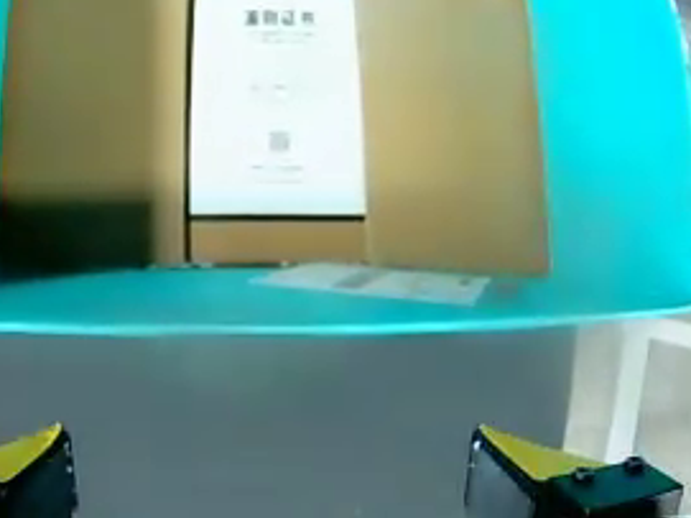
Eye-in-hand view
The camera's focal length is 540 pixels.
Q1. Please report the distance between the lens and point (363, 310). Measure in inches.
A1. 8.6

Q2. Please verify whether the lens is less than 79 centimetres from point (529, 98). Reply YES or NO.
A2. YES

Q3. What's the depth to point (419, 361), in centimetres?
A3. 36.2

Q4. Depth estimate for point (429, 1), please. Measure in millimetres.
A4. 354

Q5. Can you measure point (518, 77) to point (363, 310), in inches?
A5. 9.5

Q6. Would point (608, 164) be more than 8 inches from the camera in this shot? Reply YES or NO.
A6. YES

